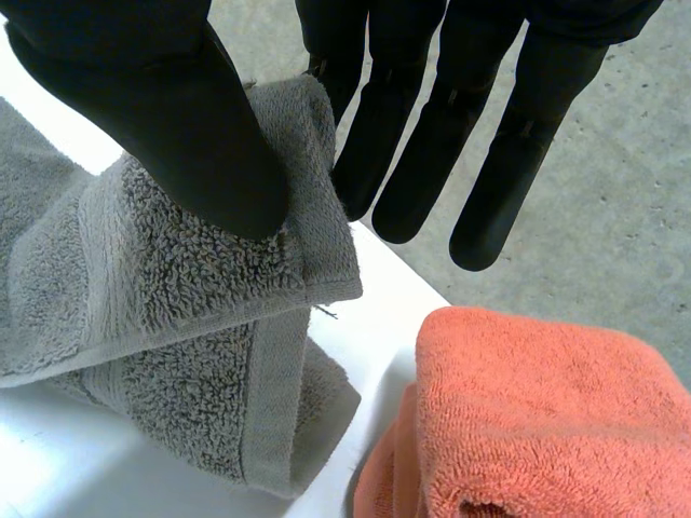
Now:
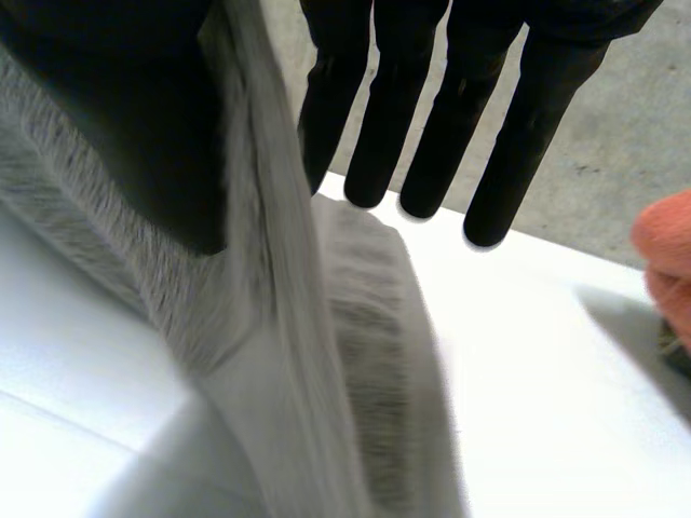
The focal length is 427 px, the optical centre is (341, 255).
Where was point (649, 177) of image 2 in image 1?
[549, 284]
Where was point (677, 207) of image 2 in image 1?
[450, 317]
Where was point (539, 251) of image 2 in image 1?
[415, 306]
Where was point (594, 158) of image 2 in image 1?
[511, 246]
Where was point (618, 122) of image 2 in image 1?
[542, 225]
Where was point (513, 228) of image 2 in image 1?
[422, 276]
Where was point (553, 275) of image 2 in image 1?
[397, 330]
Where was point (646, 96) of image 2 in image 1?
[573, 213]
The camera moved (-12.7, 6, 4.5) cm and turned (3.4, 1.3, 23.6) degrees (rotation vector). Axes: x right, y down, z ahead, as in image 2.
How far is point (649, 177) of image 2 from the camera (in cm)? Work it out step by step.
Match in image 1: (549, 284)
Lens distortion: small
With the camera's turn undone = (549, 284) rotated by (-3.4, -1.3, -23.6) degrees = (537, 225)
Disparity in x = 537 - 649 = -112 px
Pixels from centre = 537 - 341 = 196 px
Depth = (focal length · move right - pixels from centre · move ahead) / disparity = (427 · (-12.7) - 196 · 4.5) / (-112) = (-5422.9 - 882) / (-112) = -6304.9 / (-112) = 56.3 cm
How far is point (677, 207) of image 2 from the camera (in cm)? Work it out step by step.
Match in image 1: (450, 317)
Lens distortion: small
With the camera's turn undone = (450, 317) rotated by (-3.4, -1.3, -23.6) degrees = (462, 295)
Disparity in x = 462 - 677 = -215 px
Pixels from centre = 462 - 341 = 121 px
Depth = (focal length · move right - pixels from centre · move ahead) / disparity = (427 · (-12.7) - 121 · 4.5) / (-215) = (-5422.9 - 544.5) / (-215) = -5967.4 / (-215) = 27.8 cm
